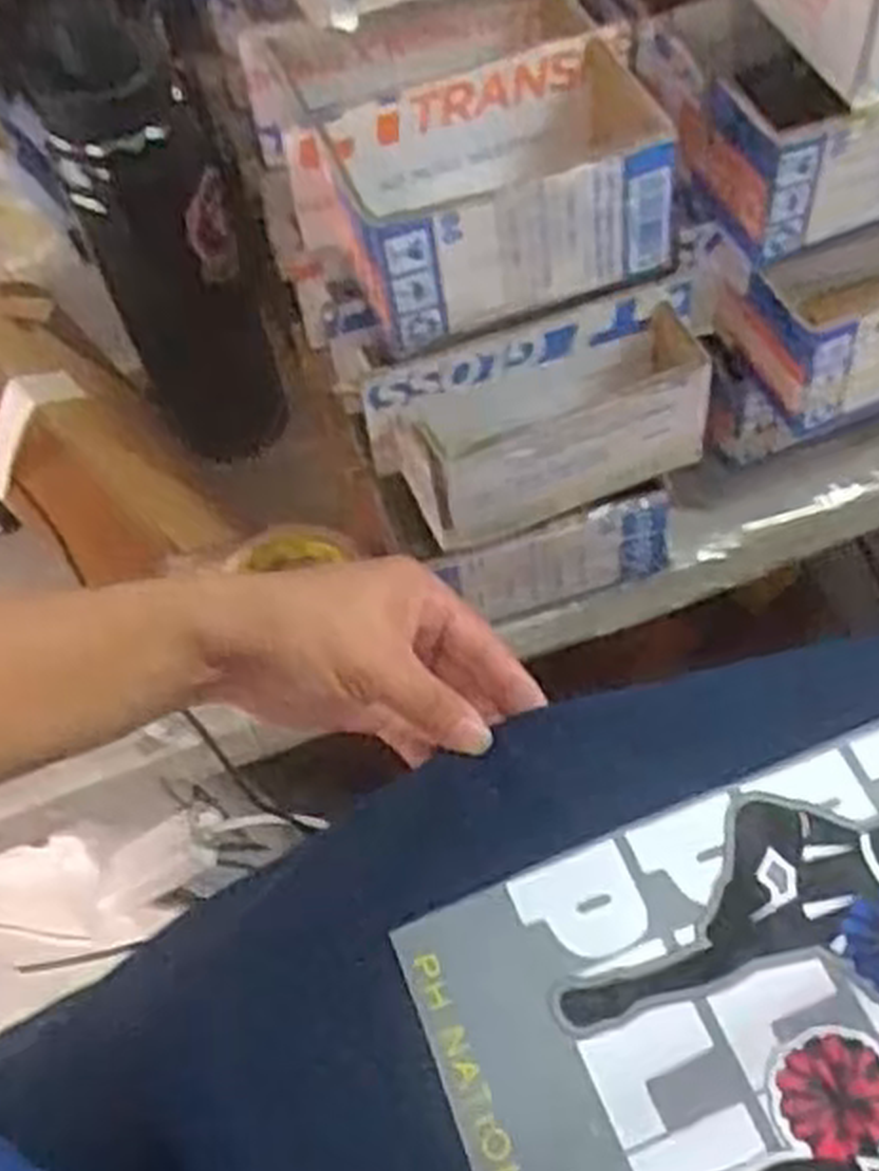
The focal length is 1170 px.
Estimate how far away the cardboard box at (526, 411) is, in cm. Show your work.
Endpoints: (394, 473), (705, 349)
Physical size ≈ 17.5 cm
Apparent size = √((705 - 394)² + (473 - 349)²) = 335 px
Depth = focal length × physical size / apparent size = 1170 × 17.5 / 335 = 61.1 cm
